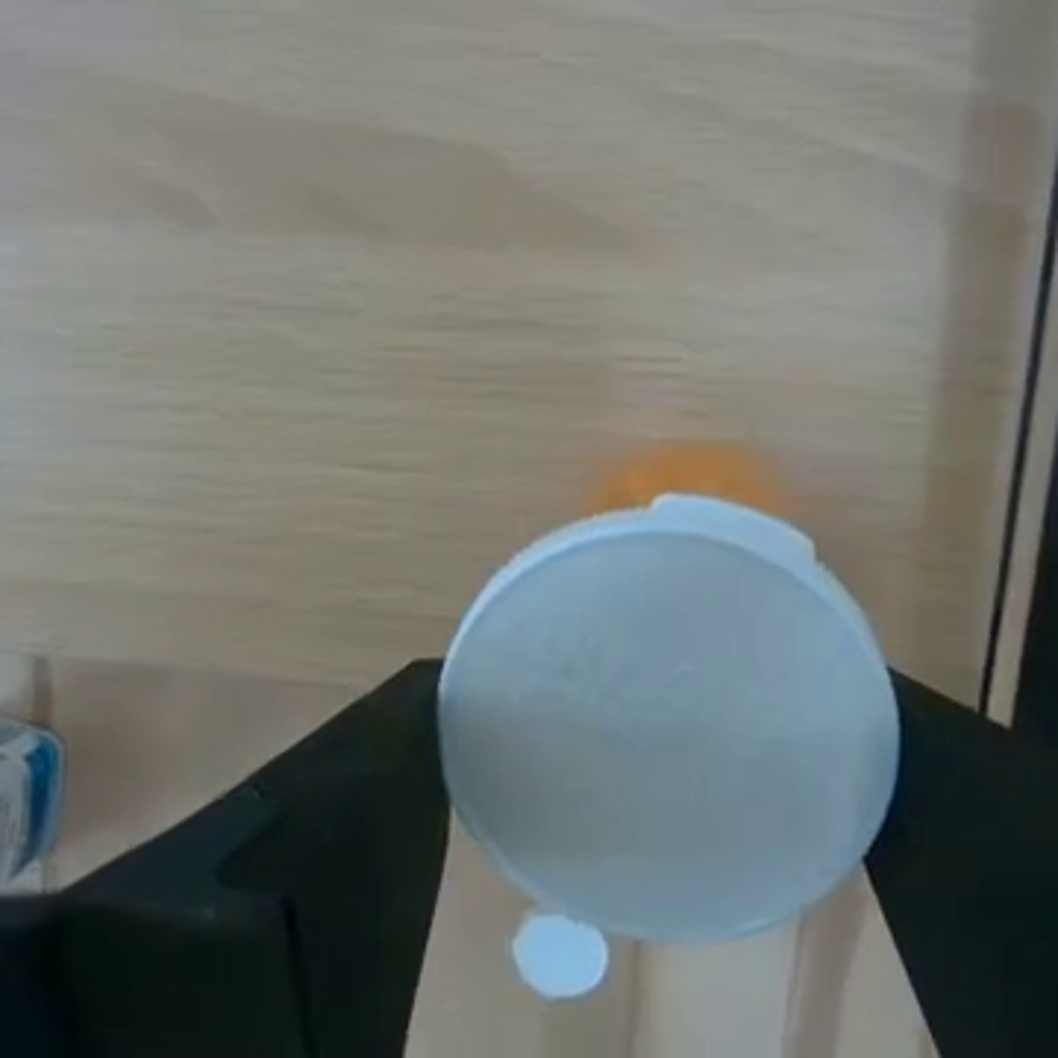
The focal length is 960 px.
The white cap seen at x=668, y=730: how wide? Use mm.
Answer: Approx. 44 millimetres
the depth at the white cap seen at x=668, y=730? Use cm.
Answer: Approx. 9.2 centimetres
